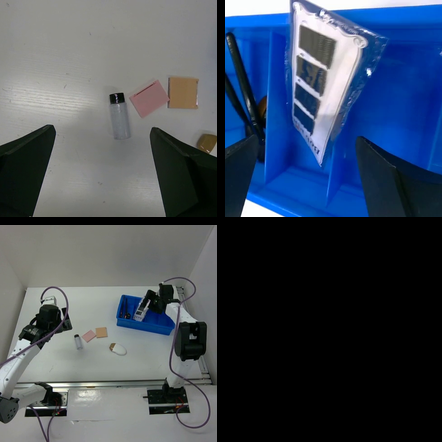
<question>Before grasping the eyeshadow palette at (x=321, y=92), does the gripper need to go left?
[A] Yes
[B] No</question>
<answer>B</answer>
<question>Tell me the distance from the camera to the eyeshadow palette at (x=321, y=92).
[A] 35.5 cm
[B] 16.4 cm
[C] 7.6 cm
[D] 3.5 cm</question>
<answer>B</answer>
